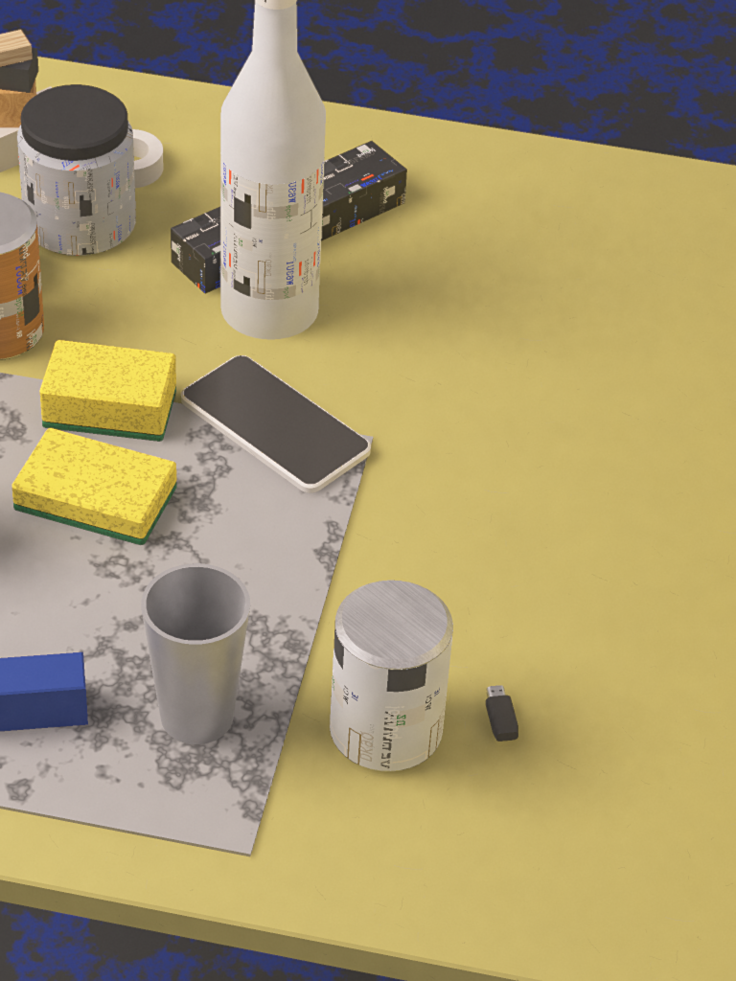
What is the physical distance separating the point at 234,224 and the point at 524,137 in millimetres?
365

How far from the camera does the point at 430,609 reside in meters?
1.506

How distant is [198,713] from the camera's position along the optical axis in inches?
60.28

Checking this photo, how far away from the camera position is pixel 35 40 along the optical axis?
3572 millimetres

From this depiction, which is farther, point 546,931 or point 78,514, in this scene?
point 78,514

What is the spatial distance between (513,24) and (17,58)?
6.031 feet

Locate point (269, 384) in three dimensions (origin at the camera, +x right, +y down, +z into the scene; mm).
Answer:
(-73, -79, 1792)

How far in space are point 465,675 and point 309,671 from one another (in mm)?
105

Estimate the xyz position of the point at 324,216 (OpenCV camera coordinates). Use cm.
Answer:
(-3.5, -21.9, 191.4)

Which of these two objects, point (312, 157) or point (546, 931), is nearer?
point (546, 931)

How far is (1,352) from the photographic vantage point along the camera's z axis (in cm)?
180.4

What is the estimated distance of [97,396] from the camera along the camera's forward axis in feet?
5.684

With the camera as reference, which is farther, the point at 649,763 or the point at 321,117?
the point at 321,117

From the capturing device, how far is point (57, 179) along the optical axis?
72.65 inches

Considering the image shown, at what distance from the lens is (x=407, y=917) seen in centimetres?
147.4

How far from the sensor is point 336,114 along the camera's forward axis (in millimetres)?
2053

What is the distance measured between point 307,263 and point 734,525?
0.375 meters
